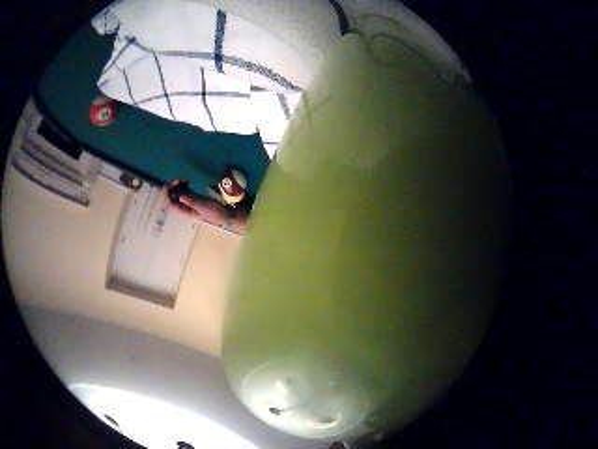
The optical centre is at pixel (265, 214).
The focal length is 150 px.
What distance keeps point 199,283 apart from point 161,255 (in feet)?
2.92

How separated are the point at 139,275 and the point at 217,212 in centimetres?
311.5

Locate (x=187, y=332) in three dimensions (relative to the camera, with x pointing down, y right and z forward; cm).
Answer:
(248.6, -163.2, 226.3)

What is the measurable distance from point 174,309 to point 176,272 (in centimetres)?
82.0

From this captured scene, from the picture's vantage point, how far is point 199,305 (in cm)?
240.8

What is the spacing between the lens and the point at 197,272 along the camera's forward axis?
248.1cm

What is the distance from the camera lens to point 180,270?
2.46 meters

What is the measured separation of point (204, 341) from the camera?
2.31 meters

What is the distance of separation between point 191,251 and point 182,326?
170.3 cm

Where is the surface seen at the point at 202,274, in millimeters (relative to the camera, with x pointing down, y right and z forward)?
(1126, -1181, 2499)

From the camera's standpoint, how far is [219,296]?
2511 millimetres

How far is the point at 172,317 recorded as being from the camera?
223.5cm

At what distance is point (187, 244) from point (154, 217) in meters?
0.79

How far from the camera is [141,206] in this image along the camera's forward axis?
6.682ft

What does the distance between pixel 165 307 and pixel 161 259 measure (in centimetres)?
101.3

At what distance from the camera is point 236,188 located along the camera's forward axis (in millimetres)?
287

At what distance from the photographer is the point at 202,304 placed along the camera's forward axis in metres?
2.43

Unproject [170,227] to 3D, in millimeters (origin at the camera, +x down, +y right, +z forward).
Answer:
(224, -1706, 2335)
